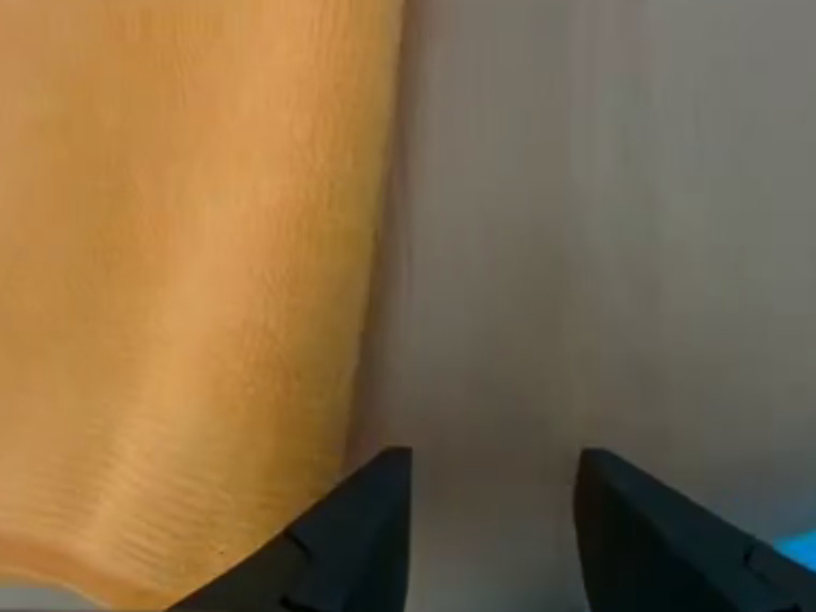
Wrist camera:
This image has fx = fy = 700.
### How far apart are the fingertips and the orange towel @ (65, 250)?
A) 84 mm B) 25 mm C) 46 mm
A

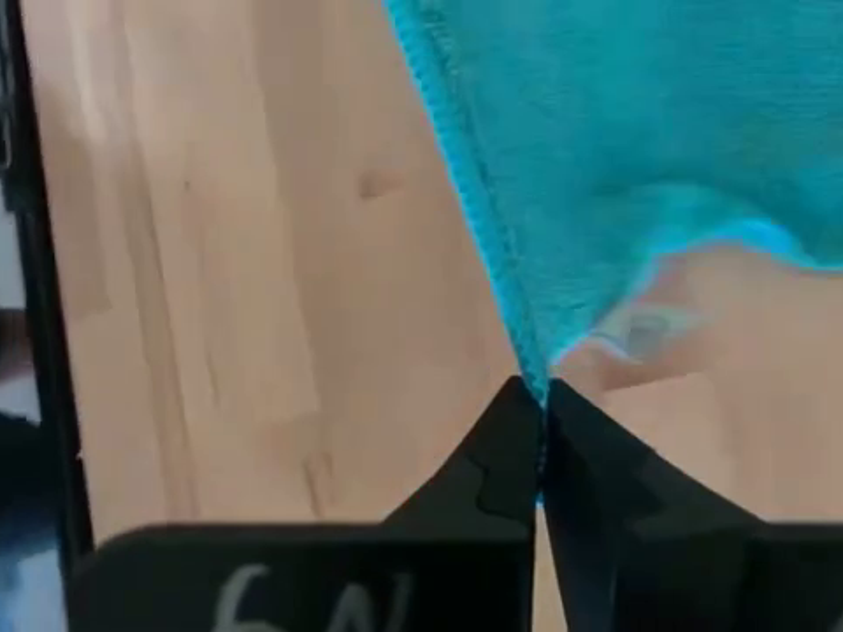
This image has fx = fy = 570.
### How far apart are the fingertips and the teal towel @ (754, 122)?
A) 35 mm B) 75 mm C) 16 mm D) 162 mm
D

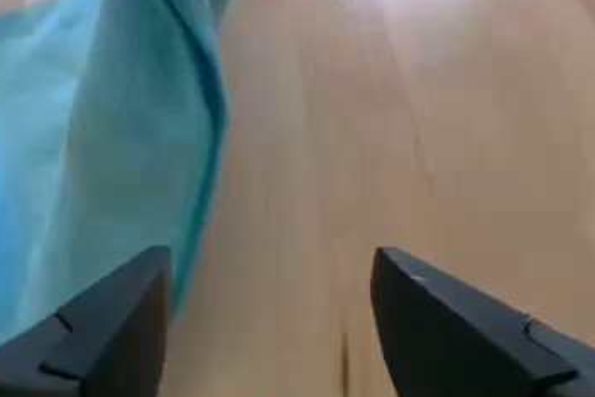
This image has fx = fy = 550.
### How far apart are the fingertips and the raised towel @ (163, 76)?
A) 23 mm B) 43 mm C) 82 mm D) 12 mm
C

